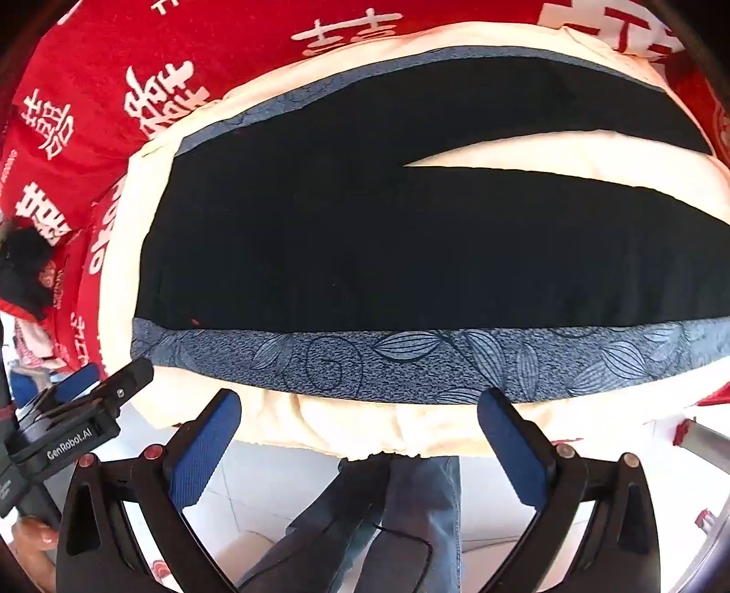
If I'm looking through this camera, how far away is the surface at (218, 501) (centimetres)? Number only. 103
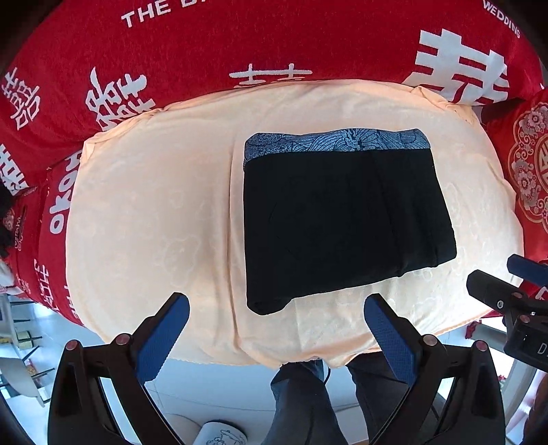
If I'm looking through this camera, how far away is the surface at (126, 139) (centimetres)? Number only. 36
